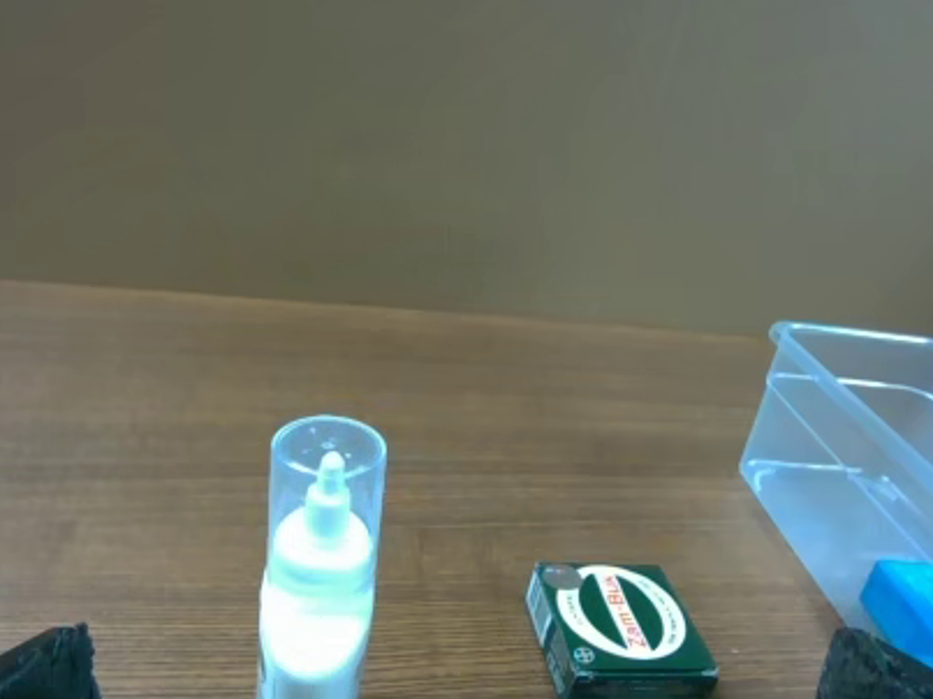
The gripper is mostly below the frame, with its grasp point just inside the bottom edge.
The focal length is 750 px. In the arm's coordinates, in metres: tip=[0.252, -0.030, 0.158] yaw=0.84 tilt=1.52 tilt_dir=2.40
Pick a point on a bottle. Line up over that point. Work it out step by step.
Bottle: at (304, 663)
Spot straight below the gripper: below the image
Gap right in the image ≈ -0.026 m
Gap up in the image ≈ 0.059 m
Image right, in the arm's axes = (cos(yaw), sin(yaw)) = (cos(0.84), sin(0.84)) = (0.667, 0.745)
Image up, in the arm's axes = (-sin(yaw), cos(yaw)) = (-0.745, 0.667)
Move = gap right · image right + gap up · image up = -0.026 · (0.667, 0.745) + 0.059 · (-0.745, 0.667) = (-0.061, 0.020) m
Goal = tip + move = (0.252, -0.030) + (-0.061, 0.020) = (0.191, -0.010) m
Length of the move = √((-0.061)² + 0.020²) = 0.064 m
Lined up before the move (within 0.02 m)? 0.064 ≥ 0.02, so no
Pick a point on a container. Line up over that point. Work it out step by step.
Container: at (911, 454)
Spot straight below the gripper: below the image
Gap right in the image ≈ 0.212 m
Gap up in the image ≈ 0.210 m
Image right, in the arm's axes = (cos(yaw), sin(yaw)) = (cos(0.84), sin(0.84)) = (0.667, 0.745)
Image up, in the arm's axes = (-sin(yaw), cos(yaw)) = (-0.745, 0.667)
Move = gap right · image right + gap up · image up = 0.212 · (0.667, 0.745) + 0.210 · (-0.745, 0.667) = (-0.015, 0.298) m
Goal = tip + move = (0.252, -0.030) + (-0.015, 0.298) = (0.237, 0.268) m
Length of the move = √((-0.015)² + 0.298²) = 0.298 m
Lined up before the move (within 0.02 m)? 0.298 ≥ 0.02, so no
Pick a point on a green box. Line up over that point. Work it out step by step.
Green box: at (628, 656)
Spot straight below the gripper: below the image
Gap right in the image ≈ 0.091 m
Gap up in the image ≈ 0.146 m
Image right, in the arm's axes = (cos(yaw), sin(yaw)) = (cos(0.84), sin(0.84)) = (0.667, 0.745)
Image up, in the arm's axes = (-sin(yaw), cos(yaw)) = (-0.745, 0.667)
Move = gap right · image right + gap up · image up = 0.091 · (0.667, 0.745) + 0.146 · (-0.745, 0.667) = (-0.048, 0.165) m
Goal = tip + move = (0.252, -0.030) + (-0.048, 0.165) = (0.204, 0.135) m
Length of the move = √((-0.048)² + 0.165²) = 0.172 m
Lined up before the move (within 0.02 m)? 0.172 ≥ 0.02, so no
